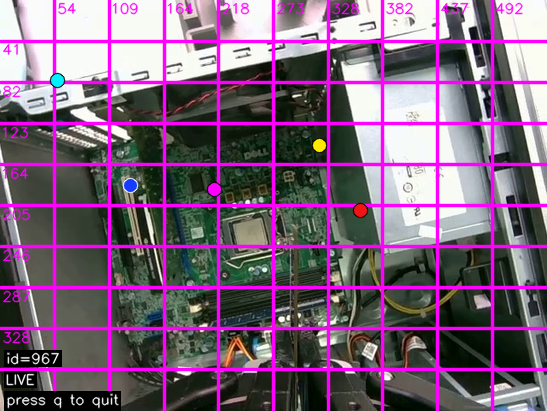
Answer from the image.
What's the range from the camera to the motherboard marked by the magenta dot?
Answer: roughly 36.8 cm
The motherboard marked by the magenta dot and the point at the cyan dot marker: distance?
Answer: roughly 22.2 cm
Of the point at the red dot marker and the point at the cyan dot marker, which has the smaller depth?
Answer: the point at the red dot marker
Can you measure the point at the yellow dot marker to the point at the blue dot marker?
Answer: roughly 20.6 cm
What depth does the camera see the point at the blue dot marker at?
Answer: roughly 35.5 cm
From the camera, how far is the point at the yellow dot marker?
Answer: roughly 37.4 cm
